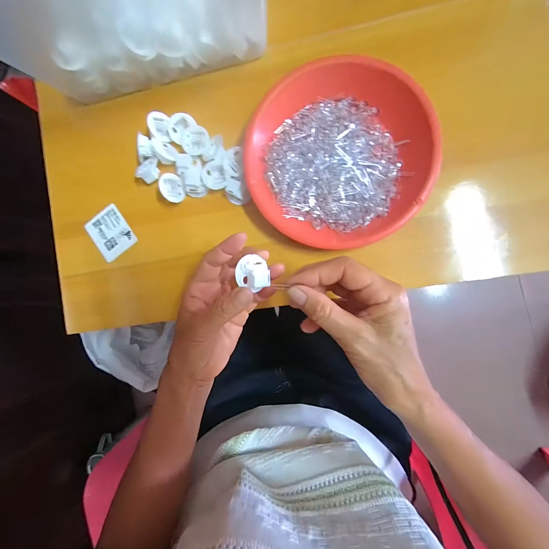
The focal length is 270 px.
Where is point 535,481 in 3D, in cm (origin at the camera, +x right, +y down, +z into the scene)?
(69.6, 55.1, 70.7)

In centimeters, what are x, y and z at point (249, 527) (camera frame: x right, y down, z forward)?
(-1.8, 18.2, 19.1)

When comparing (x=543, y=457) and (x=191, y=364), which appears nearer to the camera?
(x=191, y=364)

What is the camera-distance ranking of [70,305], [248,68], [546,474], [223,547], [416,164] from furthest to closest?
[546,474]
[248,68]
[70,305]
[416,164]
[223,547]

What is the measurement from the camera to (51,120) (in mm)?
350

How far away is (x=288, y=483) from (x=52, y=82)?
1.631 ft

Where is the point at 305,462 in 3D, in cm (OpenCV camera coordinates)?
(3.0, 18.2, 25.7)

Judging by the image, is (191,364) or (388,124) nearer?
(191,364)

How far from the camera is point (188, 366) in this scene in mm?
249

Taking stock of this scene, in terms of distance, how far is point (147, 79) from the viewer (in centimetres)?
34.0

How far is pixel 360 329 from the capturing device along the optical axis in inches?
7.35

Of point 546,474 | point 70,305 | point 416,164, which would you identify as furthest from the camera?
point 546,474

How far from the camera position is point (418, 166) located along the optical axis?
269 mm

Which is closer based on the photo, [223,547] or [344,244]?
[223,547]

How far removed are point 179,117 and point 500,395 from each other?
97.5 cm

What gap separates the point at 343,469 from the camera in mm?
241

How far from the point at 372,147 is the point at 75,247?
0.381 m

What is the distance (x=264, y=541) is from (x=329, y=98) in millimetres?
401

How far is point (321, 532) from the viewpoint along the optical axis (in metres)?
0.204

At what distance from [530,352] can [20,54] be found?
1.115m

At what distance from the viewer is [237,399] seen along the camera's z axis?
1.232ft

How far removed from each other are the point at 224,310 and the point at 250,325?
17.2 centimetres

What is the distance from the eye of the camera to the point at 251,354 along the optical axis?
38.8cm
